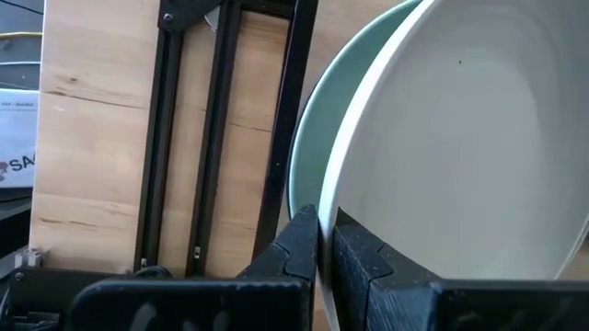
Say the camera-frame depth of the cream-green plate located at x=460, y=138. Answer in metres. 0.131 m
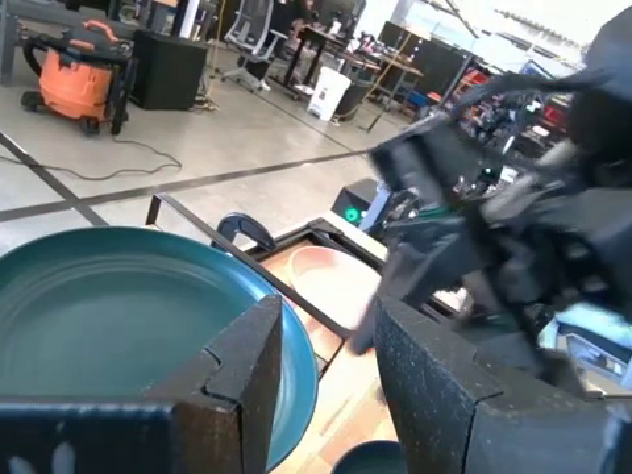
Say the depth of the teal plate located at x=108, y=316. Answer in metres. 0.262 m
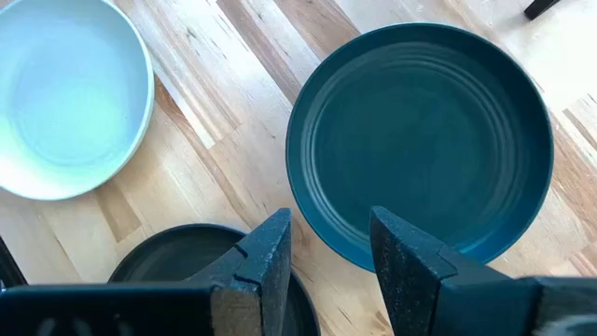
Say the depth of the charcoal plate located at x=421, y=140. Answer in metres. 0.250 m
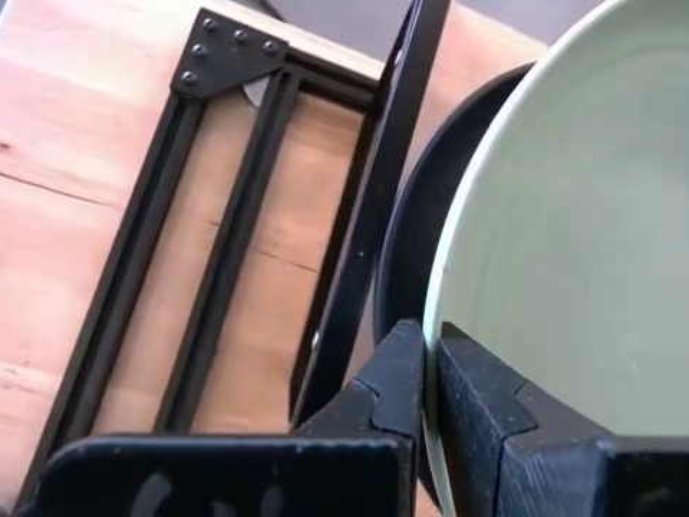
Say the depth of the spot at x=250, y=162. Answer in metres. 0.322 m
